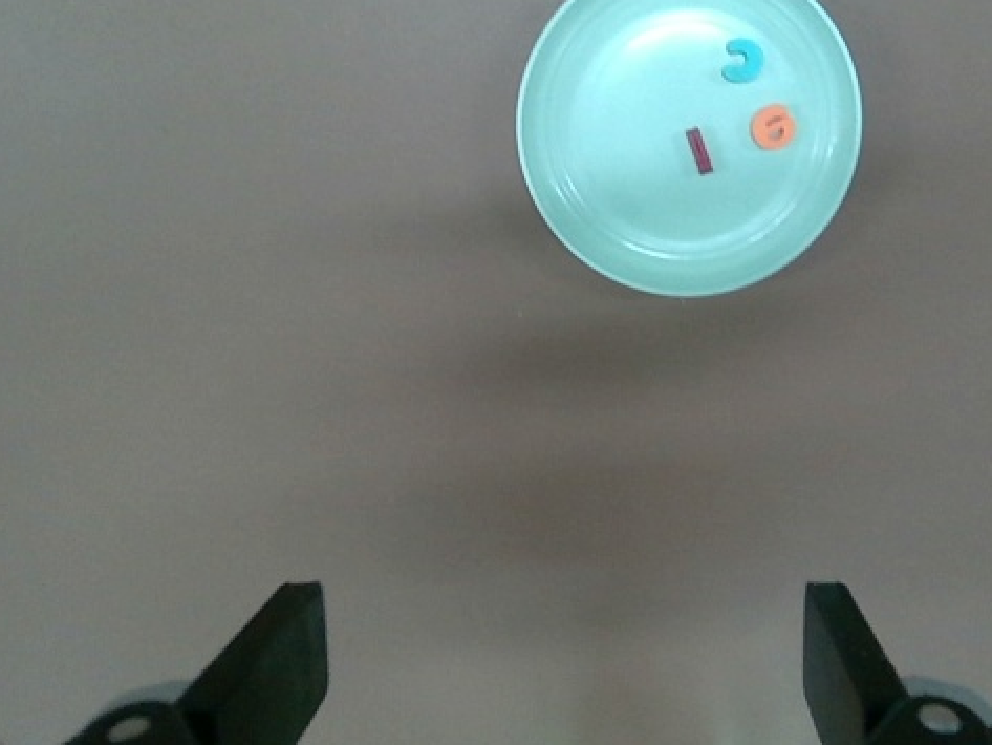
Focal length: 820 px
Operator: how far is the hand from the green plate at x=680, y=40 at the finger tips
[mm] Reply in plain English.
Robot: Distance from the claw tips to the green plate at x=680, y=40 is estimated at 373 mm.
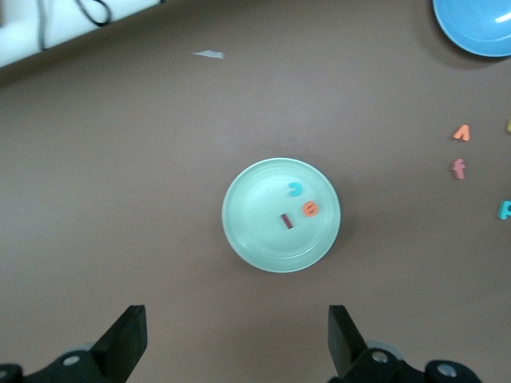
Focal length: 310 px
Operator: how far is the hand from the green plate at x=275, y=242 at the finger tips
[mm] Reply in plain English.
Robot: Distance from the claw tips to the green plate at x=275, y=242 is estimated at 387 mm.
